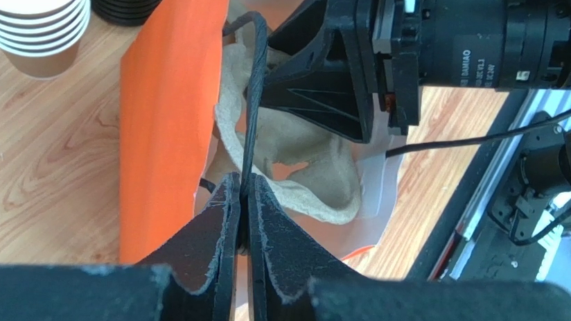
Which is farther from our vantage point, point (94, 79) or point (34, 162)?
point (94, 79)

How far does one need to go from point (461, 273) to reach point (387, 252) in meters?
0.105

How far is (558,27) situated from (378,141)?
0.365ft

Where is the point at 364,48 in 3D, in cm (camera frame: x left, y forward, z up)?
(-3.1, 17.9, 4.4)

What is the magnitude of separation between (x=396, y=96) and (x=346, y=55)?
0.114 ft

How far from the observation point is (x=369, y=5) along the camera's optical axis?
0.553 feet

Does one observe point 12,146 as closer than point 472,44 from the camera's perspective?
No

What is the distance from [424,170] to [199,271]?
552mm

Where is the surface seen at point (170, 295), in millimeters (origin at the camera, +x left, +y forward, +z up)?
(9, 34, -10)

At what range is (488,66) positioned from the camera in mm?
193

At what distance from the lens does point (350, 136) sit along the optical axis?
0.250 metres

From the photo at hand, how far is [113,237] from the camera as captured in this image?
0.427m

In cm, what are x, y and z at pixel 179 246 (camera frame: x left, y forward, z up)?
(2.0, 8.6, -1.6)

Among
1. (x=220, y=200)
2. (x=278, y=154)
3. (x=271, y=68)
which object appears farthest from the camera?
(x=278, y=154)

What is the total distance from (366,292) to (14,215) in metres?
0.444

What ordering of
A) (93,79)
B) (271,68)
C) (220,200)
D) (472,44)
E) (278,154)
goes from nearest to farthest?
(220,200)
(472,44)
(271,68)
(278,154)
(93,79)

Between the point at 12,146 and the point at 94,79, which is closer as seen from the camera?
the point at 12,146

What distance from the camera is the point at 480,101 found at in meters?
0.655

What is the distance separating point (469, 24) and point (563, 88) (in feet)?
0.162

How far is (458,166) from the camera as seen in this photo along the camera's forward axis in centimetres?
61.5

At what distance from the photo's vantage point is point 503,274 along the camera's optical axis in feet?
1.964

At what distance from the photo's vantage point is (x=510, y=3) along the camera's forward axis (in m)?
0.181

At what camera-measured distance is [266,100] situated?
0.266 m
